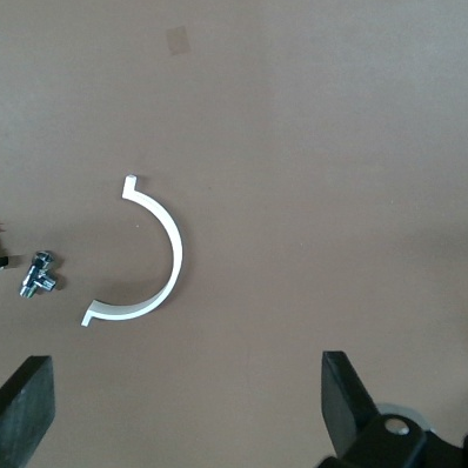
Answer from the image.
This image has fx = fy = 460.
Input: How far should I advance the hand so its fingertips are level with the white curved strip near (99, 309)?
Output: 38.5 cm.
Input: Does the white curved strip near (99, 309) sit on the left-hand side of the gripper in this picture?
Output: Yes.
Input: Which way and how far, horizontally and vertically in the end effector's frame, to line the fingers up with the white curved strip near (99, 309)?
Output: 13.7 cm to the left / 11.6 cm down.
